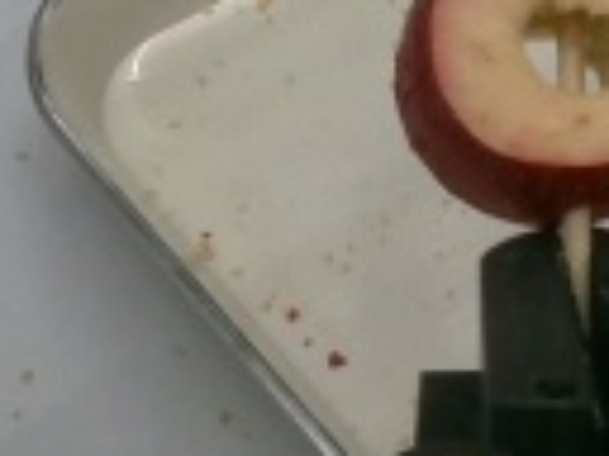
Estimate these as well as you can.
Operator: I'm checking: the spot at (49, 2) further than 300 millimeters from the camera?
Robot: nope
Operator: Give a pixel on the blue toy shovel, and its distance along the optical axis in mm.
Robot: not in the image
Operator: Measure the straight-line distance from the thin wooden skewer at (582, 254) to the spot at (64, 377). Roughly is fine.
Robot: 96 millimeters
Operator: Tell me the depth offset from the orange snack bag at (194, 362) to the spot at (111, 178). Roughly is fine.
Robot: no orange snack bag visible
